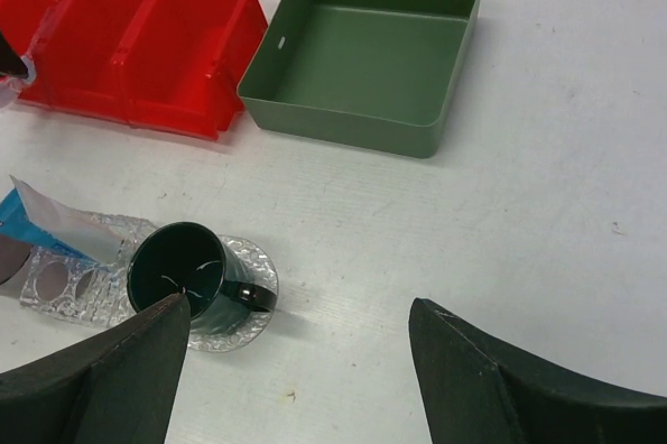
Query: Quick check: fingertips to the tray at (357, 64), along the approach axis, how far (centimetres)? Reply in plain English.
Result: The fingertips would draw even with the tray at (357, 64) after a forward move of 39.1cm.
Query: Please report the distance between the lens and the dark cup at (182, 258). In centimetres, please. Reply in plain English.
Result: The range from the camera to the dark cup at (182, 258) is 40.8cm.
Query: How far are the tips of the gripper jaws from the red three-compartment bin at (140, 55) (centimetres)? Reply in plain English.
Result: The separation between the fingertips and the red three-compartment bin measures 44.8cm.
